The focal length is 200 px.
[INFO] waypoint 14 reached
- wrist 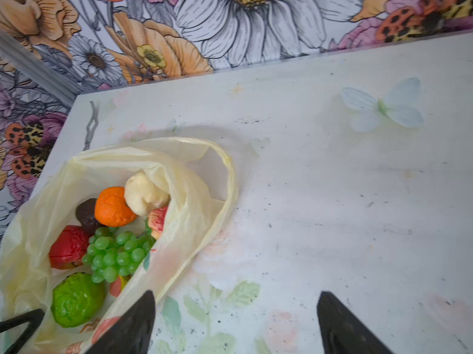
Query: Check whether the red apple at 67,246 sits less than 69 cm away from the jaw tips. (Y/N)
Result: Y.
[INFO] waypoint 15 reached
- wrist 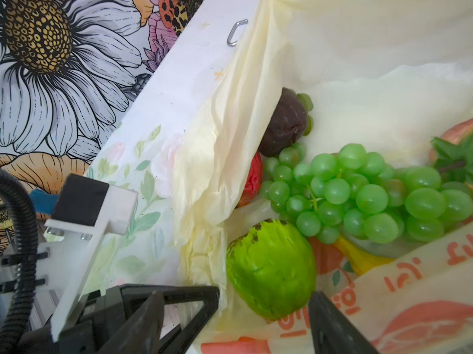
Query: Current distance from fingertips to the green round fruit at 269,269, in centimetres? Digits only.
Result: 5.6
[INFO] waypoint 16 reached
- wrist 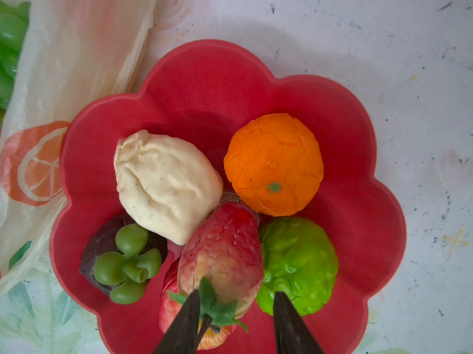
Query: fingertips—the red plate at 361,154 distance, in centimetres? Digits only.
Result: 12.0
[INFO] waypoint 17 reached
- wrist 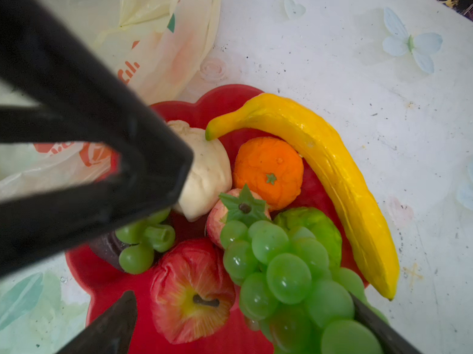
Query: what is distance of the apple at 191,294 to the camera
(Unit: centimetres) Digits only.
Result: 13.8
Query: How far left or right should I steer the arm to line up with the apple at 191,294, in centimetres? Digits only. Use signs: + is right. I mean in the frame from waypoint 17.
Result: -2.9
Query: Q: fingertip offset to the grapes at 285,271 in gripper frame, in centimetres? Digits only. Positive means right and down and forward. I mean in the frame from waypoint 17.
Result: 2.0, -2.3, -0.3
